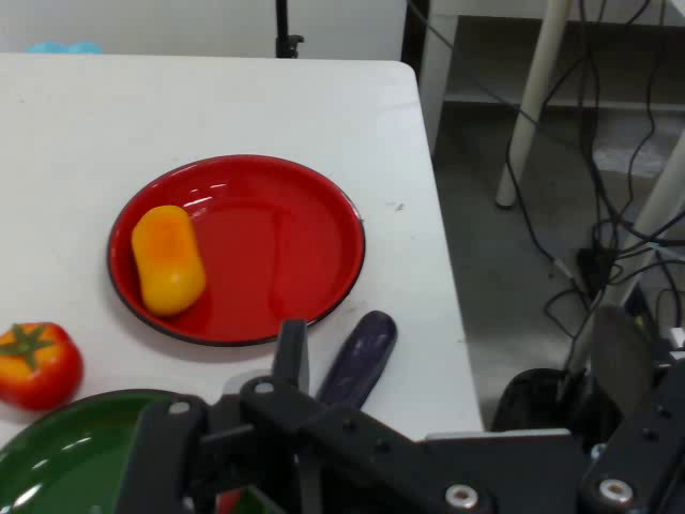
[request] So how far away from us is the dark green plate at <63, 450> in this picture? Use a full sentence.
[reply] From the viewpoint of this photo, the dark green plate at <63, 450> is 0.499 meters away.
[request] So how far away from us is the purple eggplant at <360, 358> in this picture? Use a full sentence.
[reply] From the viewpoint of this photo, the purple eggplant at <360, 358> is 0.535 meters away.
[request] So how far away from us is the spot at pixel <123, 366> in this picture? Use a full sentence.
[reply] From the viewpoint of this photo, the spot at pixel <123, 366> is 0.559 meters away.
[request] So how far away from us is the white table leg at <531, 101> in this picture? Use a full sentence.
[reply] From the viewpoint of this photo, the white table leg at <531, 101> is 1.300 meters away.
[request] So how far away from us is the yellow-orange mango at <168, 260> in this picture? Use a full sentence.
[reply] From the viewpoint of this photo, the yellow-orange mango at <168, 260> is 0.577 meters away.
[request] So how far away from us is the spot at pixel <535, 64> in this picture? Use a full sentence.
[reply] From the viewpoint of this photo, the spot at pixel <535, 64> is 1.254 meters away.
